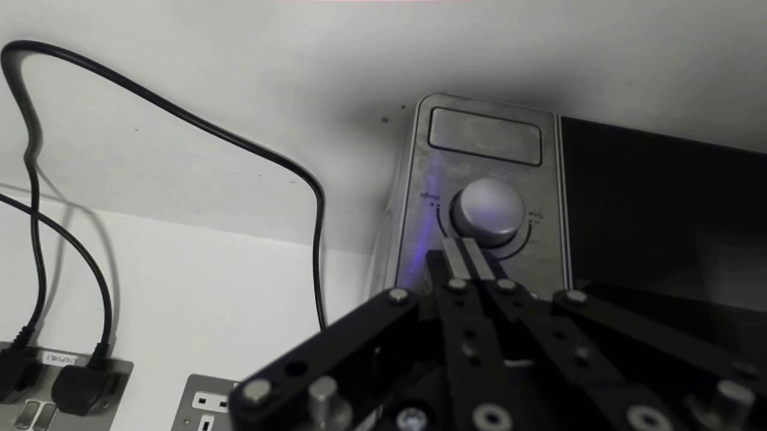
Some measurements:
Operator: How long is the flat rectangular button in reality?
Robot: 5.9 centimeters or so.
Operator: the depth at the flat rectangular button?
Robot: Looks like 21.4 centimeters.
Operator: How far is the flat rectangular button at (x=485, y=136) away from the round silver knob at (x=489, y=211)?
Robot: Roughly 5.1 centimeters.
